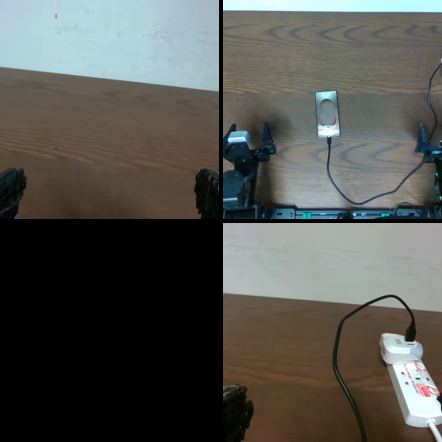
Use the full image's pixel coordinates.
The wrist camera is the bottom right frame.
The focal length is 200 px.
**Please tell me the depth of the strip at pixel (414, 390) as seen from the camera. Answer in centimetres.**
29

**L/R offset to the strip at pixel (414, 390) from the tips? Answer in centimetres. Use signs: + is right.**
11

